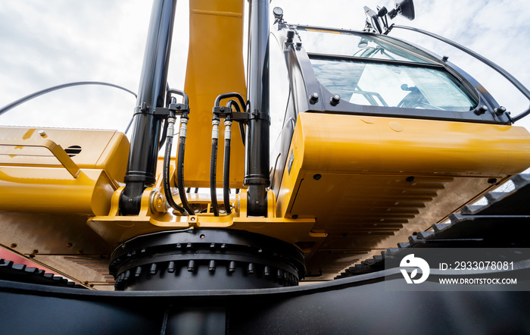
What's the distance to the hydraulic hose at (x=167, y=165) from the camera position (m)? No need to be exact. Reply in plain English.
The depth is 1.9m.
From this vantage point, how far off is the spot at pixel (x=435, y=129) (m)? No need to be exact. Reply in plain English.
Looks like 1.7m.
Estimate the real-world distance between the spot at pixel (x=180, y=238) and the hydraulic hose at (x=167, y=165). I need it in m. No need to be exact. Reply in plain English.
About 0.4m apart.
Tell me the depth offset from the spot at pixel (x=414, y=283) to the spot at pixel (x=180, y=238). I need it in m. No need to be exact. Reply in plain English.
by 0.6m
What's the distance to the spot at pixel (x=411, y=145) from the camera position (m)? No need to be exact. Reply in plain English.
1.6m from the camera.
